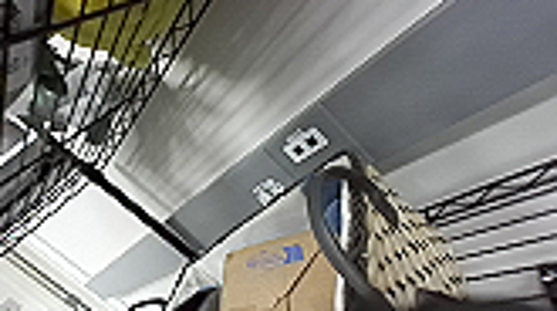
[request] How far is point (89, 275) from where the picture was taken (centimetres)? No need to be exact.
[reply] 130 cm.
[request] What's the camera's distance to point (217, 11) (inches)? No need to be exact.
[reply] 16 in.
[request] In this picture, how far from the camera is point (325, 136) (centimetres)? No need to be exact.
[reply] 42 cm.
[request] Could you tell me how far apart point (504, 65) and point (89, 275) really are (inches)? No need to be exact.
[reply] 63 in.
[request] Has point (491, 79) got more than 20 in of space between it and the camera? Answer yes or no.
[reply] No.
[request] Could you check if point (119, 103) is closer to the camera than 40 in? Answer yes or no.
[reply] Yes.
